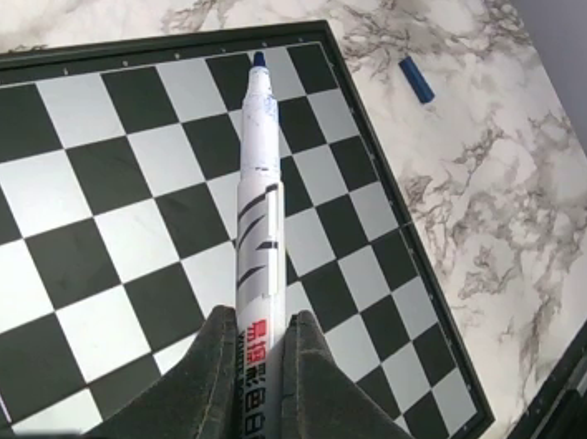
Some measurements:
Input: Determine whether the point at column 40, row 38 is located at a distance greater than 0.25 m from the camera.
Output: yes
Input: Determine whether the point at column 272, row 108 is located at a distance greater than 0.3 m from the camera.
Output: no
Input: Determine whether the point at column 581, row 83 is located at a distance greater than 0.5 m from the camera.
Output: yes
Input: Determine whether the point at column 579, row 24 is located at a distance greater than 0.5 m from the camera.
Output: yes
